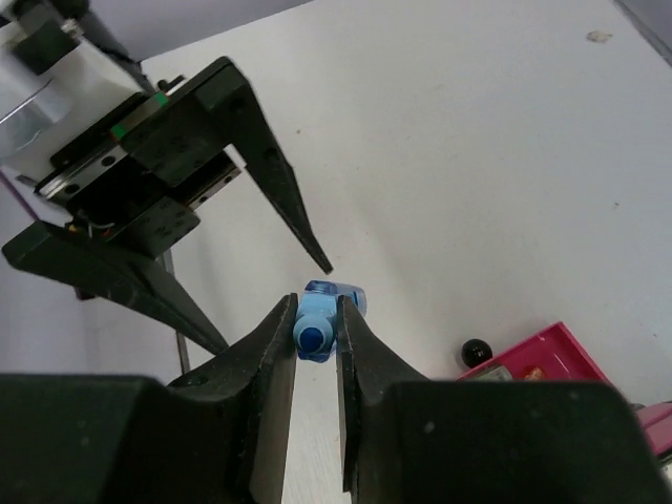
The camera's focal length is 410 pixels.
### the round black knob broader than 0.055 metres
No

